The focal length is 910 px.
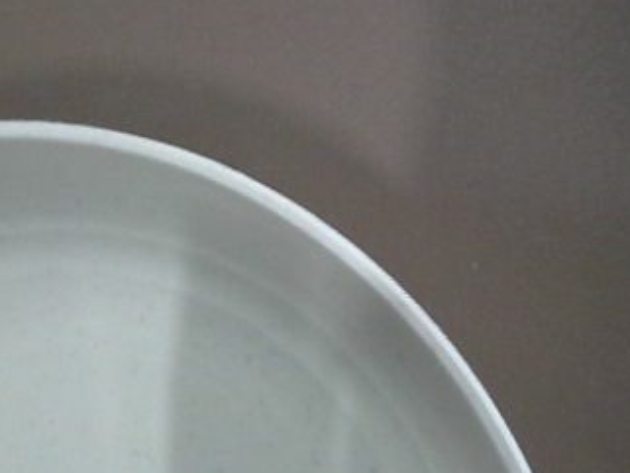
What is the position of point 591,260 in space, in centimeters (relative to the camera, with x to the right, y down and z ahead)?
(5.3, 0.5, 16.9)

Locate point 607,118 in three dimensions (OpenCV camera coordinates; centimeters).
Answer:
(5.6, -2.2, 16.7)

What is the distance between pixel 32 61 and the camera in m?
0.194

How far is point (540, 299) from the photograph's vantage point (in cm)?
17.2

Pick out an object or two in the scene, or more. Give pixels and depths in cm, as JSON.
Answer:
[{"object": "plate", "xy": [73, 456], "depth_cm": 18.9}]

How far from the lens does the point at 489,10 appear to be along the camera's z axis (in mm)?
172

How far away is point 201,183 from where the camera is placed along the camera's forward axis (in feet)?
0.544

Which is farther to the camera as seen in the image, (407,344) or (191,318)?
(191,318)

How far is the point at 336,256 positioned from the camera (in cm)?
16.1

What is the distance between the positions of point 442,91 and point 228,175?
0.147 ft

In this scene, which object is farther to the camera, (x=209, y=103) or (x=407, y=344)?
(x=209, y=103)

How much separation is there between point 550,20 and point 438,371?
0.070 metres

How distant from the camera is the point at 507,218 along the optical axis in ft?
0.566

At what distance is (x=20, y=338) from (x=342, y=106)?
0.079 metres

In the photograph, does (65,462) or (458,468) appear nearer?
(458,468)

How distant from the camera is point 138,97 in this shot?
189 millimetres

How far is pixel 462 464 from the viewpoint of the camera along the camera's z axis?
0.525 ft
